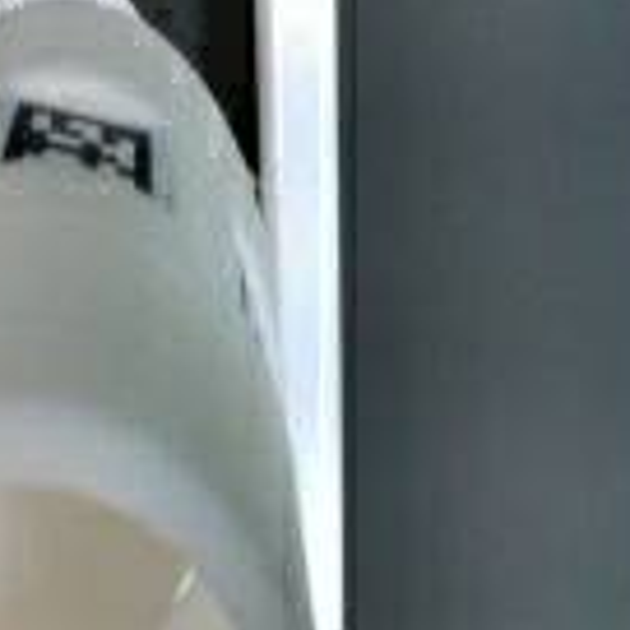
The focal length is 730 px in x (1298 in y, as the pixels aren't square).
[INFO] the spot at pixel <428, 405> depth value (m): 0.288
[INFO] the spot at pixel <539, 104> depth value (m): 0.283
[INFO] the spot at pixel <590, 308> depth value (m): 0.300
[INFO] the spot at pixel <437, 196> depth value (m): 0.278
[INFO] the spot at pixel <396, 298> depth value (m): 0.279
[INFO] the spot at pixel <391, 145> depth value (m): 0.271
